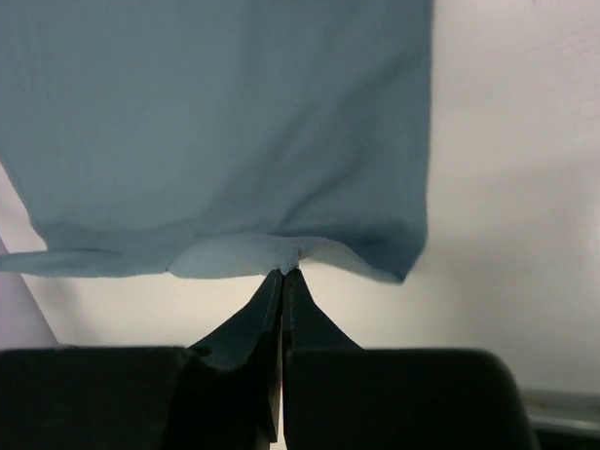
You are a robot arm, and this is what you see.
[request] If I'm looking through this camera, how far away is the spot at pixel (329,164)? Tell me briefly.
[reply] About 28.7 cm.
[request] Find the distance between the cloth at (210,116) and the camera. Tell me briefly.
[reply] That's 32.5 cm.
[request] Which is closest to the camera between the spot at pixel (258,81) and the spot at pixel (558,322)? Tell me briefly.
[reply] Looks like the spot at pixel (558,322).
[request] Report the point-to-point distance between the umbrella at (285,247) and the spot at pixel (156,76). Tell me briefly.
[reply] I can't tell, because I don't see any umbrella.
